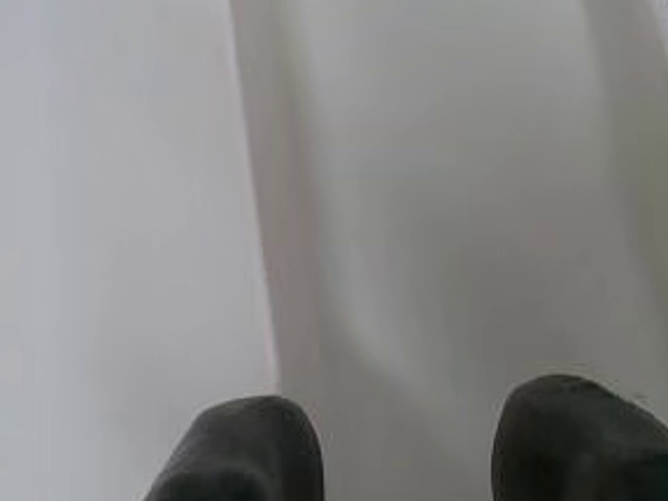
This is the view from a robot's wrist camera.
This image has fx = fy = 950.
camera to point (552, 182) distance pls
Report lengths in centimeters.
14.6
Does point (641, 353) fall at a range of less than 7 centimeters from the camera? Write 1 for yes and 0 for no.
0
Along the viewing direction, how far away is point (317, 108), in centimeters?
16.9
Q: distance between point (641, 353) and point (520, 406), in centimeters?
3.7
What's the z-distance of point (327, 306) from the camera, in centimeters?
14.9
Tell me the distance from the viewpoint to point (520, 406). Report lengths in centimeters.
9.6
